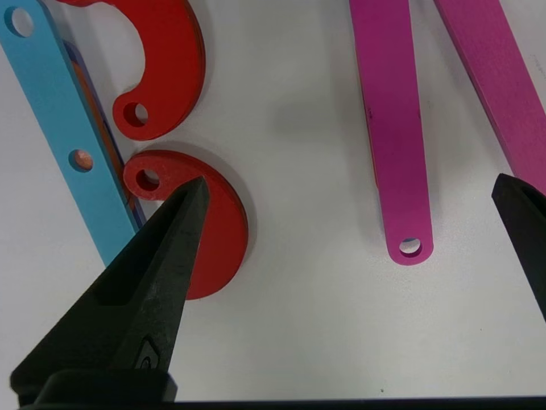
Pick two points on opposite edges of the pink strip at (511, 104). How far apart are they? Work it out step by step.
True span ~ 1.9 cm
Opposite edges: (488, 115), (536, 93)
Span in pixels = sqrt((536 - 488)**2 + (115 - 93)**2) = 53 px
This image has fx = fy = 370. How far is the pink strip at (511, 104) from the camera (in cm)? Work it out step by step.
Distance = focal length * true span / span in pixels = 370 * 1.9 / 53 = 13.3 cm
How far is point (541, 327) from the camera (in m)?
0.186
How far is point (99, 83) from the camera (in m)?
0.147
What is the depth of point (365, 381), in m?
0.202
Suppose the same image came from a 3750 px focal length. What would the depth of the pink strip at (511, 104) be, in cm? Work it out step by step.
Distance = focal length * true span / span in pixels = 3750 * 1.9 / 53 = 134.4 cm
